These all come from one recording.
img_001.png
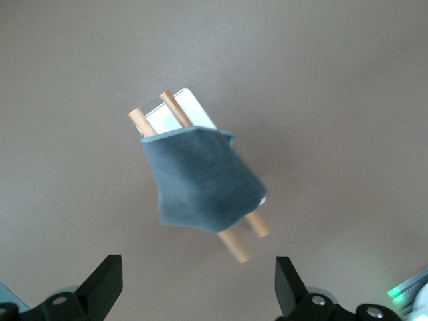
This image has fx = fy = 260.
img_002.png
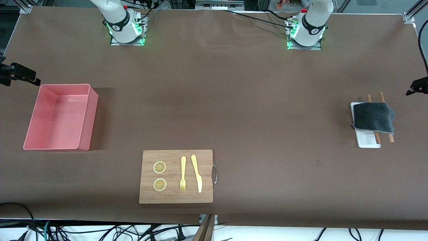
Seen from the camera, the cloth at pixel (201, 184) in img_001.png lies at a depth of 12.4 inches.
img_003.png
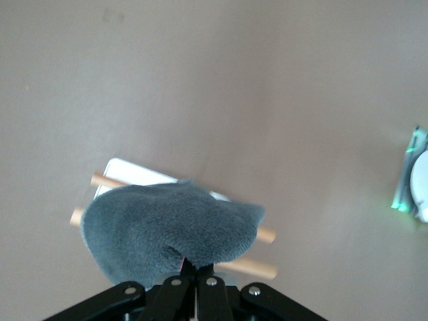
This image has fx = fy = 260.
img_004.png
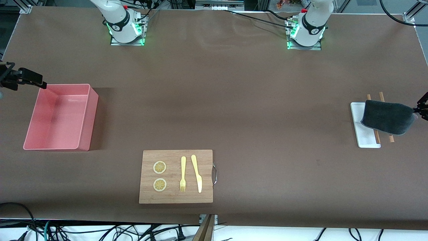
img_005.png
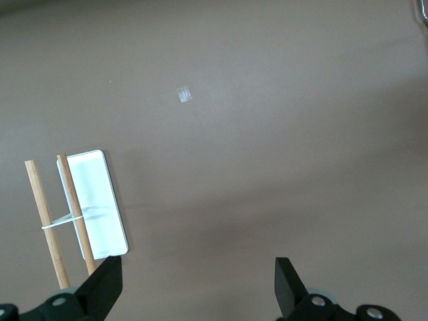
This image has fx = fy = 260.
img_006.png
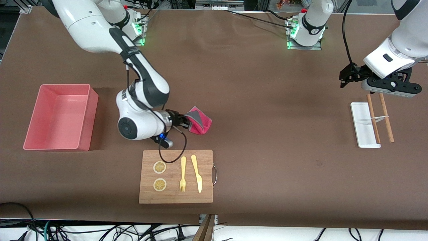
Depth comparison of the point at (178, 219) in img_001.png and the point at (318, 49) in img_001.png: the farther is the point at (318, 49) in img_001.png.
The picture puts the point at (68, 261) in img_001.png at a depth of 18.2 inches.
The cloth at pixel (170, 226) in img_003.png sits 6.0 inches from the camera.
